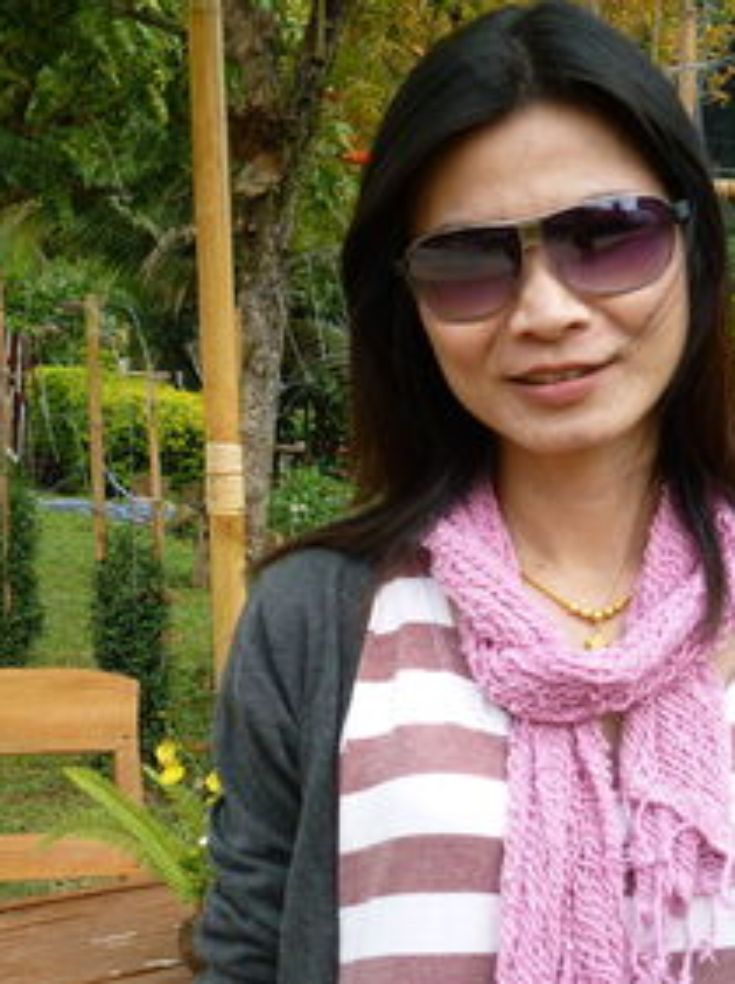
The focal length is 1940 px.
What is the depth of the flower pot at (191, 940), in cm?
271.1
